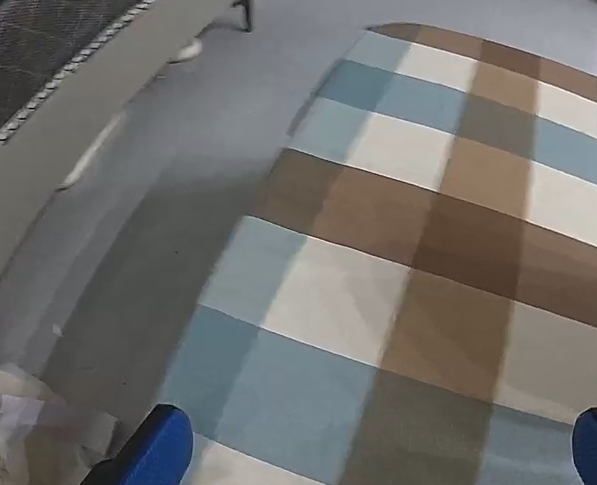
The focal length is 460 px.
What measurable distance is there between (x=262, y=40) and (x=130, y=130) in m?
0.41

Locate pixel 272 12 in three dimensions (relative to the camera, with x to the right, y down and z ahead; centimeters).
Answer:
(-9.4, -64.1, 117.8)

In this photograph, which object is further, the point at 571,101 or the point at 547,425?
the point at 571,101

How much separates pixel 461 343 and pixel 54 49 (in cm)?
64.8

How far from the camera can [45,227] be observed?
75.1 cm

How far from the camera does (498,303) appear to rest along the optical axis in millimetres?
240

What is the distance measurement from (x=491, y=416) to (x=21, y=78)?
25.66 inches

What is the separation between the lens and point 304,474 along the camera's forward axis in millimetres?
193

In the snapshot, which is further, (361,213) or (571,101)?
(571,101)

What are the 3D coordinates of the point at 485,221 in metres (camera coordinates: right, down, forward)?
(0.117, -0.015, 0.275)

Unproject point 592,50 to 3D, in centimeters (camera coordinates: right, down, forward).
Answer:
(87.4, -62.9, 113.1)

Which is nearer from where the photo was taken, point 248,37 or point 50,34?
point 50,34

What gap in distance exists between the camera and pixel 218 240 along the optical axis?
71.7cm

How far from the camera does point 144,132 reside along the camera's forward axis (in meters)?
0.88

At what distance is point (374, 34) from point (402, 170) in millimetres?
195

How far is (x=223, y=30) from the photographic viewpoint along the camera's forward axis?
1.12 m

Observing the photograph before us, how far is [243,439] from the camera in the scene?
0.20 m

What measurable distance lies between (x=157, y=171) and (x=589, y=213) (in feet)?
2.34

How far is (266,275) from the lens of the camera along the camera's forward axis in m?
0.26

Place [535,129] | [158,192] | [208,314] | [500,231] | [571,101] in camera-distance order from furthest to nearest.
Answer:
[158,192] > [571,101] > [535,129] > [500,231] > [208,314]

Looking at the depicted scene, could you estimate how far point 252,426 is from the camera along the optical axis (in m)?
0.21

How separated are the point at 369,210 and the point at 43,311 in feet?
1.96

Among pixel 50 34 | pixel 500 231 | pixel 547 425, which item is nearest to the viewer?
pixel 547 425
